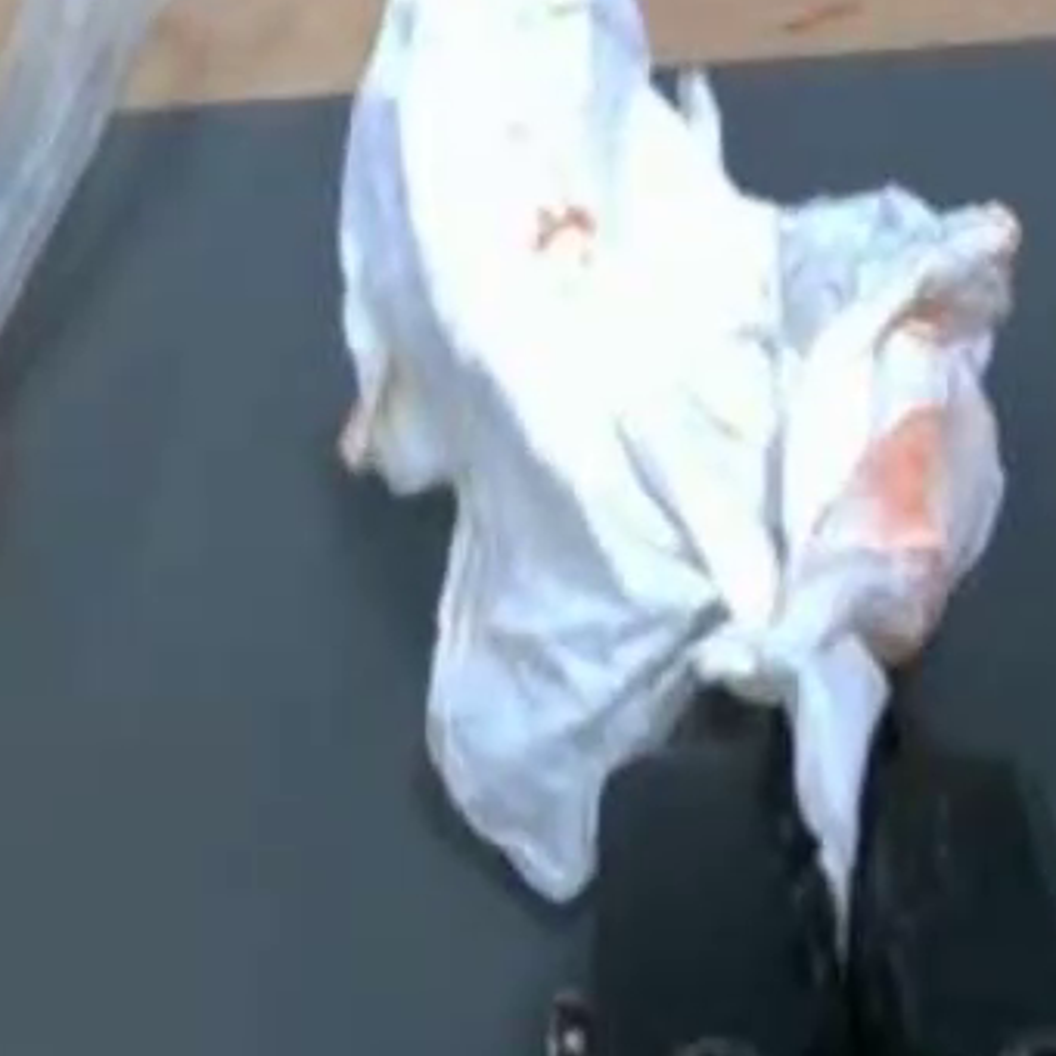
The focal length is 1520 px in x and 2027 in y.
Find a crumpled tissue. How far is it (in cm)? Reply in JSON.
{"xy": [681, 408], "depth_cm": 12.8}
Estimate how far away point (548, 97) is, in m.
0.137
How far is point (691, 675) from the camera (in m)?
0.123
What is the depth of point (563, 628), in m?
0.126
